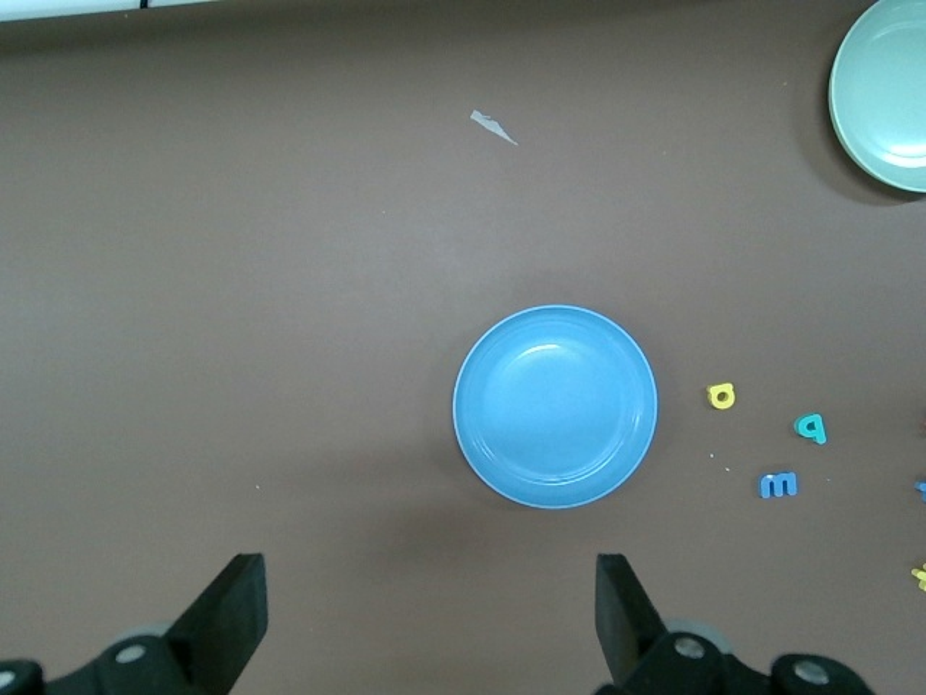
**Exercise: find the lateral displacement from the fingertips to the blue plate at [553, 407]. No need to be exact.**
Something like 0.09 m right.

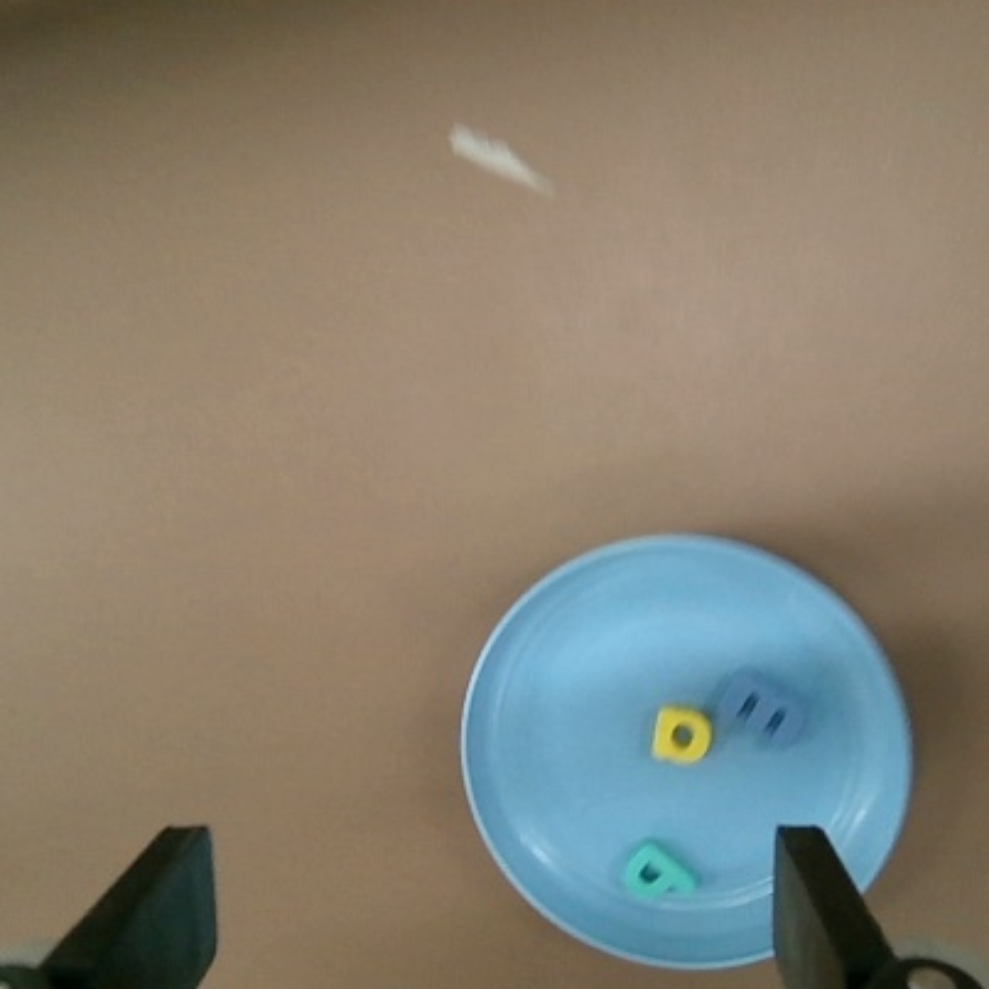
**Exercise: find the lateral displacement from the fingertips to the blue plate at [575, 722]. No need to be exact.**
Something like 0.02 m right.

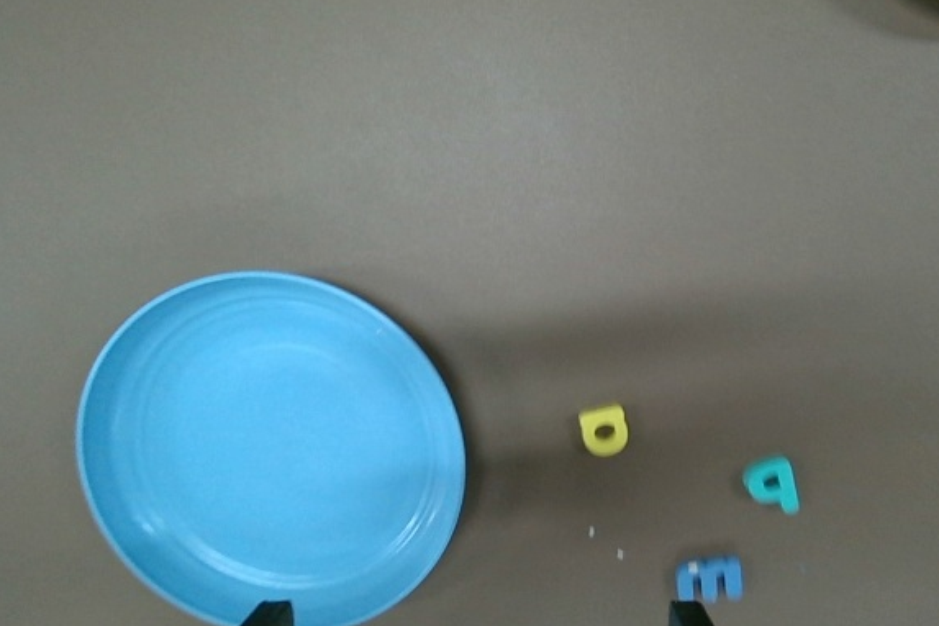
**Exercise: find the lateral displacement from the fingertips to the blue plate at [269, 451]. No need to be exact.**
Something like 0.13 m left.

